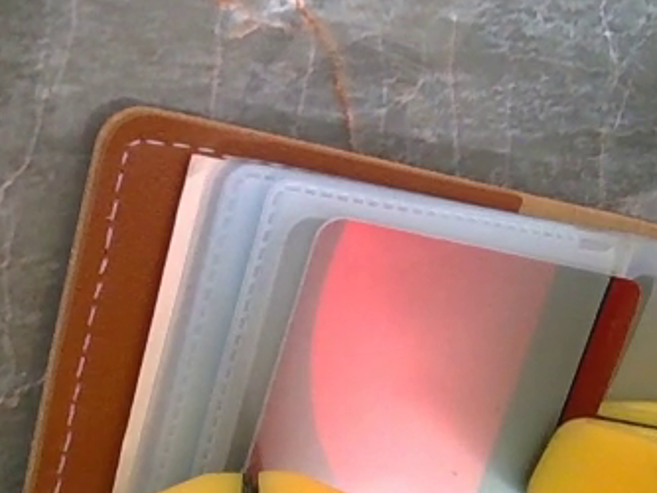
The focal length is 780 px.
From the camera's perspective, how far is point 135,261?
8.4 cm

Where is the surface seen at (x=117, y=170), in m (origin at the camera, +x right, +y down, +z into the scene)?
(-0.023, -0.008, 0.081)

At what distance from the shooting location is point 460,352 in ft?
0.35

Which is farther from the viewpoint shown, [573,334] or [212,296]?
[573,334]

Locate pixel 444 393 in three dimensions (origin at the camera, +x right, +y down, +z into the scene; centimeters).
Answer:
(1.5, 2.0, 10.8)

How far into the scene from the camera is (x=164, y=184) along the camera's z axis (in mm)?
83

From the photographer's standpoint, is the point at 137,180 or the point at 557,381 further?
the point at 557,381

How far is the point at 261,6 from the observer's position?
86 mm

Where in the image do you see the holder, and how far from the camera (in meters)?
(111, 344), 0.086 meters

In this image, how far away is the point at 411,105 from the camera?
101 mm

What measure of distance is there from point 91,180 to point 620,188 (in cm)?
8.2

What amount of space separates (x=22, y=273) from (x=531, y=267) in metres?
0.07

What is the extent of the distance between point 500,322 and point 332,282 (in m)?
0.03

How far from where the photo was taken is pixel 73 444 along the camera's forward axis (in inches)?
3.47

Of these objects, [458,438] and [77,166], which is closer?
[77,166]

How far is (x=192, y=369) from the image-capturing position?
8.9 cm

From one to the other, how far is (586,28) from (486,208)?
0.099 ft

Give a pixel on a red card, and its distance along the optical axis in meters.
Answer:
[427, 363], 0.105 meters

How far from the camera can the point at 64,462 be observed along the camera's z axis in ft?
0.29
